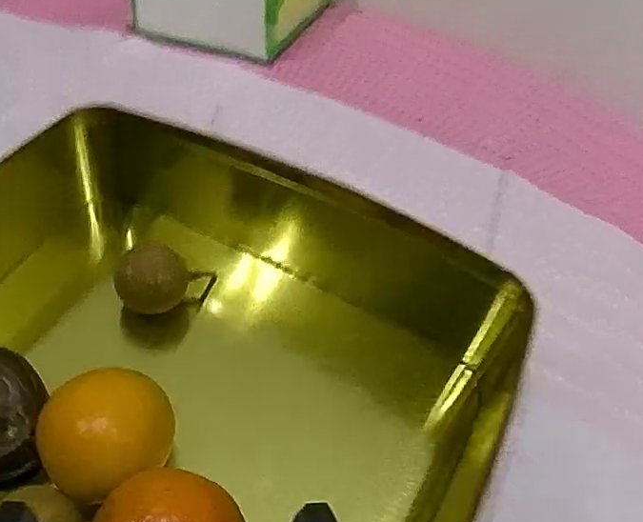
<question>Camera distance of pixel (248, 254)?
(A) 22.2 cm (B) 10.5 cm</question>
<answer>A</answer>
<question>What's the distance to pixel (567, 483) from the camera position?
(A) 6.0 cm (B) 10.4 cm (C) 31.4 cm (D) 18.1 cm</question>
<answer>D</answer>
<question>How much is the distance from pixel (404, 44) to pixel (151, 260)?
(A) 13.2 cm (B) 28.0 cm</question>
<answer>B</answer>
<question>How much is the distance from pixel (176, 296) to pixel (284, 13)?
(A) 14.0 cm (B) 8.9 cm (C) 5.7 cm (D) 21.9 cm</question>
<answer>D</answer>
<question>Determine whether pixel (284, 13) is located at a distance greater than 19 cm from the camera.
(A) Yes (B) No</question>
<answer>A</answer>
